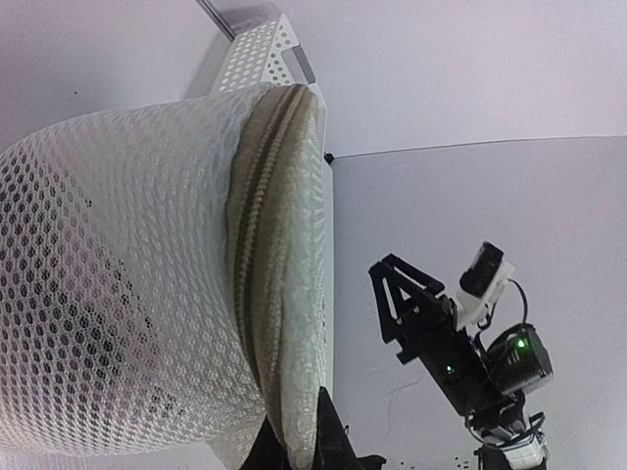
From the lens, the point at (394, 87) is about 628 mm away.
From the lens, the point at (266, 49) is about 374 mm away.
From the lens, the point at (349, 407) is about 780 mm away.
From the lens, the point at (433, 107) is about 686 mm away.
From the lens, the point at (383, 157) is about 906 mm away.
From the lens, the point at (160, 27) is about 292 mm away.
